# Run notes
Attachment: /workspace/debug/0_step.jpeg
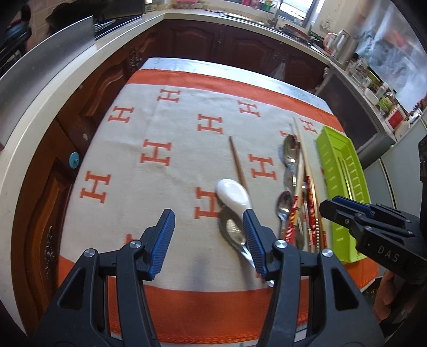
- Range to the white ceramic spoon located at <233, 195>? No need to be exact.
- 21 centimetres.
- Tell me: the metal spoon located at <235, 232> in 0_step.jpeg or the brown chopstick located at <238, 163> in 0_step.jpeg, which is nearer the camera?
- The metal spoon.
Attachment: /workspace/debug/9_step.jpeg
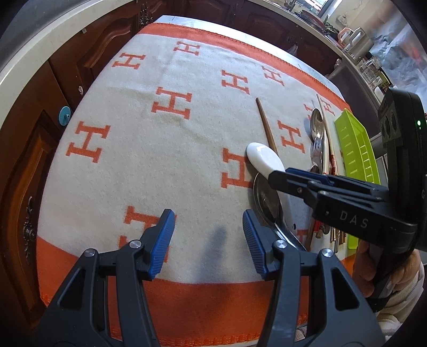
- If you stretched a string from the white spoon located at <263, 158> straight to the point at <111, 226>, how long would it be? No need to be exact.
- 17 centimetres.
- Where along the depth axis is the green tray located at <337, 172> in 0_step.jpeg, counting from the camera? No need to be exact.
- 25 centimetres.
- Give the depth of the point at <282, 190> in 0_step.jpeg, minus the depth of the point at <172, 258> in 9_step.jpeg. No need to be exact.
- 13 centimetres.
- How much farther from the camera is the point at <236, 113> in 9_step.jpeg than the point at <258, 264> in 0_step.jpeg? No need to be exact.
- 13 centimetres.
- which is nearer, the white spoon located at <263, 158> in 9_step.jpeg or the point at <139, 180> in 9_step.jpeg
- The point at <139, 180> in 9_step.jpeg.
